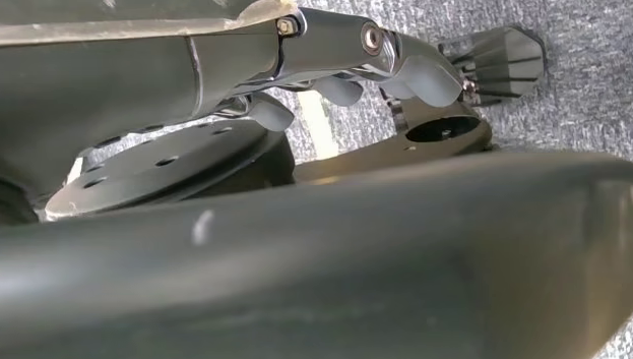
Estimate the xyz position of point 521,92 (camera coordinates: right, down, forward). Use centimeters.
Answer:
(28.6, -12.1, 60.4)

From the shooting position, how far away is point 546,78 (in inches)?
23.25

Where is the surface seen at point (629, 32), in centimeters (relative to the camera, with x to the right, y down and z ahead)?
(38.0, -17.9, 52.2)

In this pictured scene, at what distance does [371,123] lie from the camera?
77.9cm

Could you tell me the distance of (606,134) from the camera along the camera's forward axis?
578 millimetres

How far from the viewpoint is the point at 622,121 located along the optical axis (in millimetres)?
562

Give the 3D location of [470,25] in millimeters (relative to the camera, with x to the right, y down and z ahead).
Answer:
(217, -214, 617)

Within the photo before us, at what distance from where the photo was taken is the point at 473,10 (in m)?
0.61

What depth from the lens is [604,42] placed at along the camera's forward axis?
21.27 inches

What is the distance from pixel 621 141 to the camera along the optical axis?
57.2 centimetres

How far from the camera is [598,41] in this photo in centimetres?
54.2

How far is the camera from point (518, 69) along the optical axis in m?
0.59
